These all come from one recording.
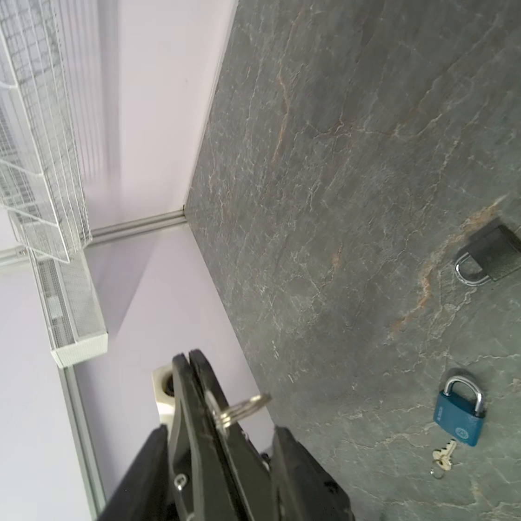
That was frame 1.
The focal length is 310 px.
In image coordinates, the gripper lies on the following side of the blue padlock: left.
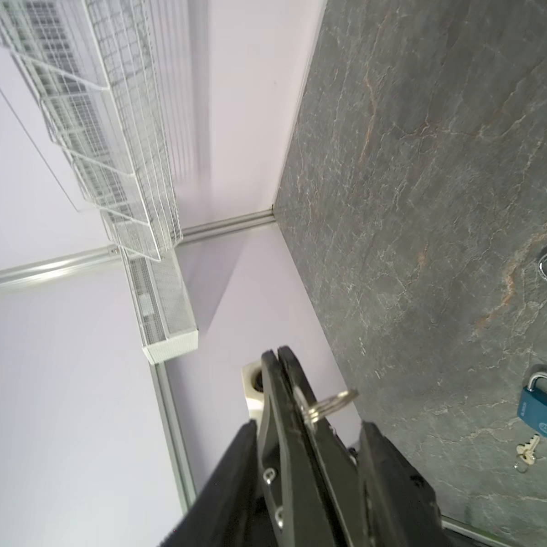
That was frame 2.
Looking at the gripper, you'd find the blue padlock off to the right in this shot.
